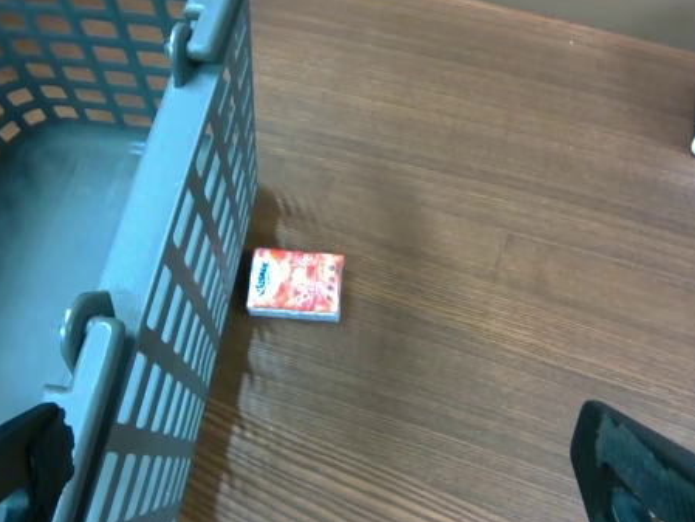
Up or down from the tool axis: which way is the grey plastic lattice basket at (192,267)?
down
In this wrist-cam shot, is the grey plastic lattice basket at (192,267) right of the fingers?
no
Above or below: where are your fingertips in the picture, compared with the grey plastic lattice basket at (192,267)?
below
